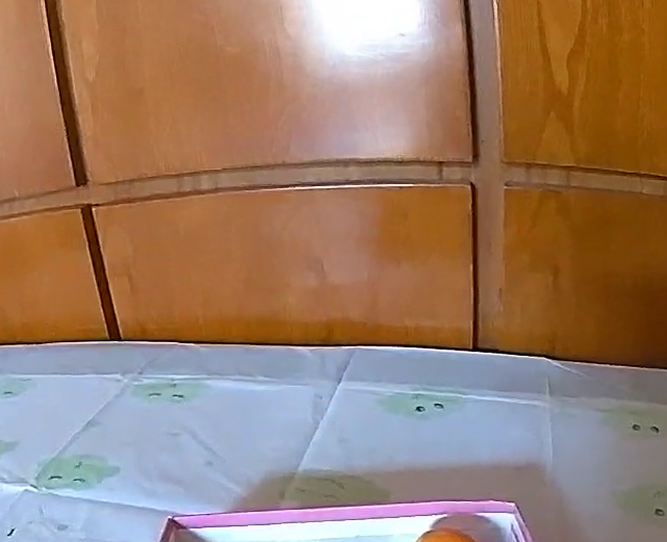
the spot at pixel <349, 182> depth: 0.548 metres
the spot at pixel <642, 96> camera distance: 0.463 metres
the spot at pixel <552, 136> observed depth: 0.494 metres
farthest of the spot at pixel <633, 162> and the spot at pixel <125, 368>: the spot at pixel <125, 368>
